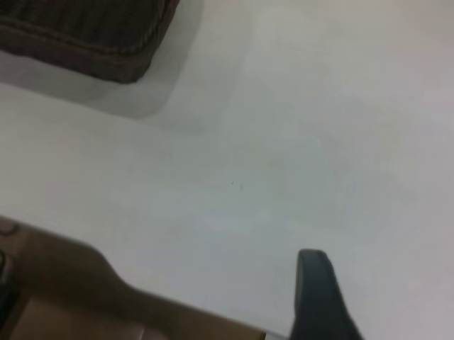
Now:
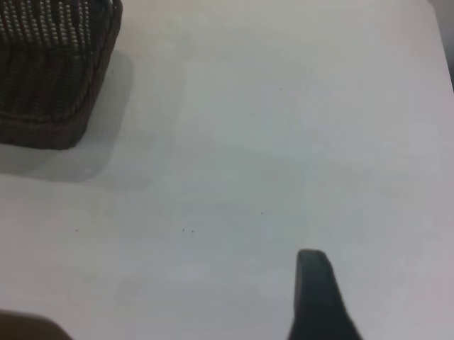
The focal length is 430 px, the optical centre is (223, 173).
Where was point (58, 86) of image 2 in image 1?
[127, 17]
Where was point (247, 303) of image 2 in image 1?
[288, 264]
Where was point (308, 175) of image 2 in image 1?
[374, 143]
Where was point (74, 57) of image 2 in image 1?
out of view
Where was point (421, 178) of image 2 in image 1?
out of view
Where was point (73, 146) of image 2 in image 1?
[135, 81]
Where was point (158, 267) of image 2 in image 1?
[205, 214]
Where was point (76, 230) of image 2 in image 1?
[131, 166]
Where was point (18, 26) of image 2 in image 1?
out of view
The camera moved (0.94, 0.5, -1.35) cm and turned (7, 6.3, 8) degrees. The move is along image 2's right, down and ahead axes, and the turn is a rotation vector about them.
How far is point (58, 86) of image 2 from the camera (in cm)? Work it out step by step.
Same point in image 1: (127, 17)
Lens distortion: small
With the camera's turn undone = (127, 17) rotated by (-7, -6.3, -8) degrees = (63, 88)
Shift in x = 63 − 58 = 5 px, too small to triangulate
Depth by eye ≈ 51.0 cm
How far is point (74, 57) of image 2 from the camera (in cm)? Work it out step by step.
Same point in image 1: out of view, so can't triangulate
Depth by eye ≈ 53.2 cm
